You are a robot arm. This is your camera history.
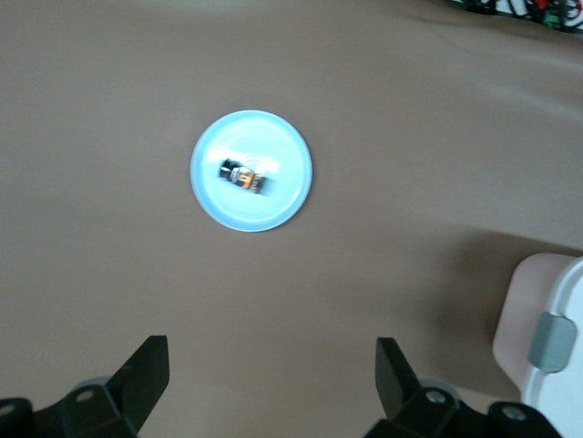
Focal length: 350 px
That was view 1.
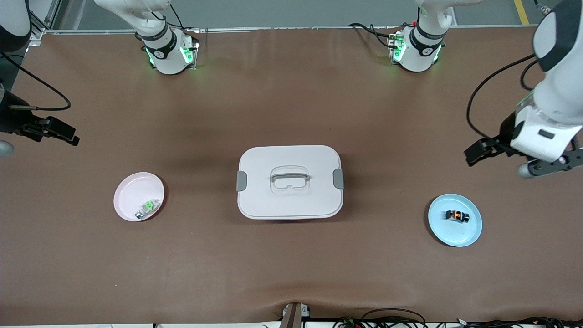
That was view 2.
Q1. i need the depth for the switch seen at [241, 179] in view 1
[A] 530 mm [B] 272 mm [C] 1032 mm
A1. [A]

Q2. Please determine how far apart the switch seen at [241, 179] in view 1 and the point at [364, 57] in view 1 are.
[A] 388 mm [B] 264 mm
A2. [B]

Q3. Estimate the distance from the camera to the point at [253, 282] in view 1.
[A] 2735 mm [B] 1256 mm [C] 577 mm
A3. [C]

